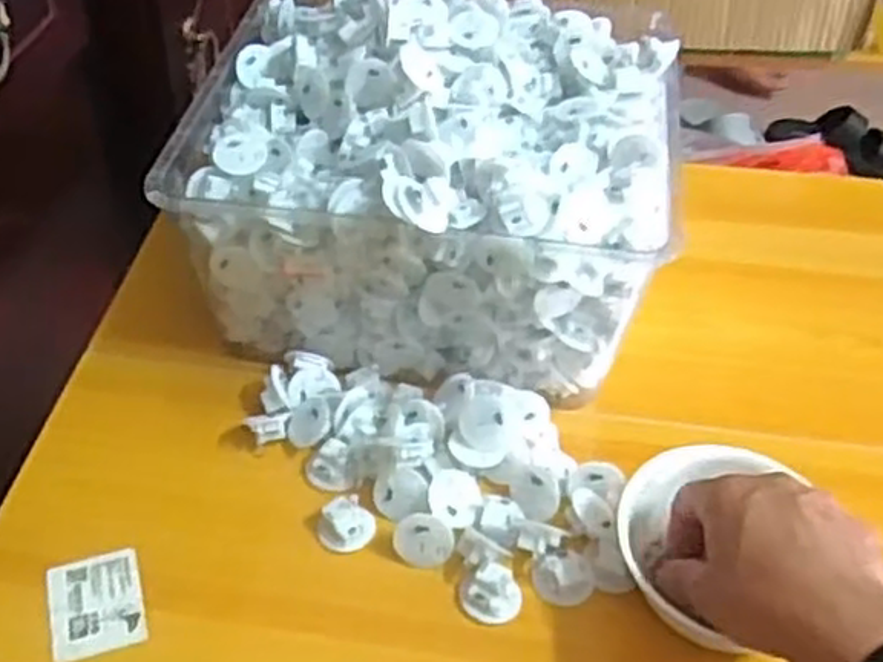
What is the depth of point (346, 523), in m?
0.58
